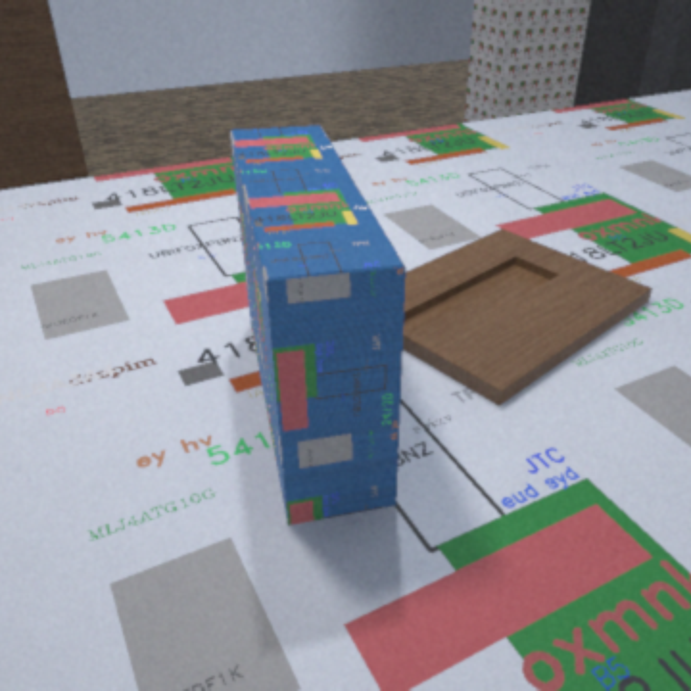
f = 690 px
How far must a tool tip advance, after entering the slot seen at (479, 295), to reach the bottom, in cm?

0.7

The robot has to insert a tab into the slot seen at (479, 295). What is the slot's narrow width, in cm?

3.8

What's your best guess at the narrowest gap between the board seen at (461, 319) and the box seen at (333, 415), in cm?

0.9

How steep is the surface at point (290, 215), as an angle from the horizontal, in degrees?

0

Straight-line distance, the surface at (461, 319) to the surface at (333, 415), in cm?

18.5

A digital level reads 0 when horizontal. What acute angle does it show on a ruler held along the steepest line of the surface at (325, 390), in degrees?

90

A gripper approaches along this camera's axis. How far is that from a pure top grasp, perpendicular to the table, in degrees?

56

